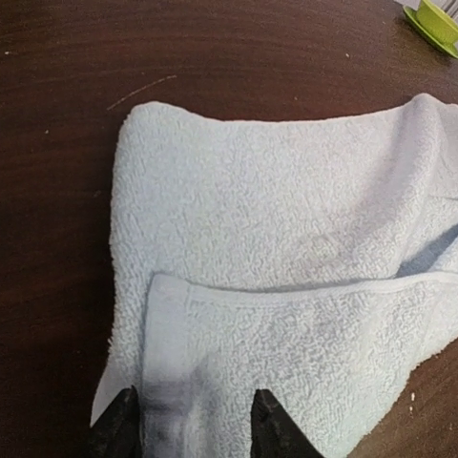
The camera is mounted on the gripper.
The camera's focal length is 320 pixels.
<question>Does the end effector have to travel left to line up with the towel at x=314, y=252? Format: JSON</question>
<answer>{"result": false}</answer>
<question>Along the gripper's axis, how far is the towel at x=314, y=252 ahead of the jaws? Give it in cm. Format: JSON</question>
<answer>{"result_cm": 7.1}</answer>
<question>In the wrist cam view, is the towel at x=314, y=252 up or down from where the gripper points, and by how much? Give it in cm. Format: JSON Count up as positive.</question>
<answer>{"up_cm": 1.9}</answer>
